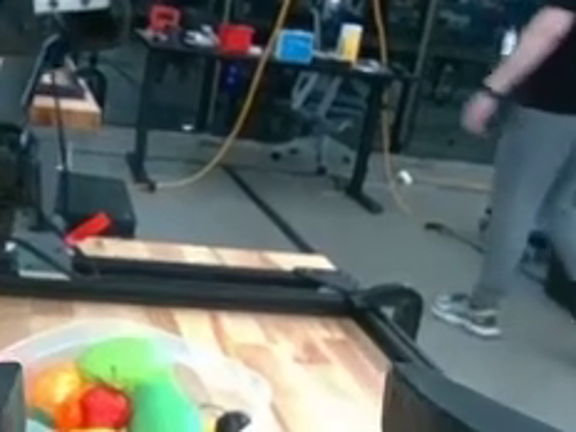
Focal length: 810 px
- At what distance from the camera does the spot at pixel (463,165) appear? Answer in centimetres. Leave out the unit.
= 533.8
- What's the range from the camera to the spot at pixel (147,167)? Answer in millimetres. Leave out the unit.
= 4501
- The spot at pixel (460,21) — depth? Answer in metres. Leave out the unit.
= 5.000
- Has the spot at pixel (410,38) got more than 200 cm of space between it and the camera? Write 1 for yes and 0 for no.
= 1
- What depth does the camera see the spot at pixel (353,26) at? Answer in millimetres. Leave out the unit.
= 4479
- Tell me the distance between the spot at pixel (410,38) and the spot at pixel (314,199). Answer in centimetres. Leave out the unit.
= 115.3
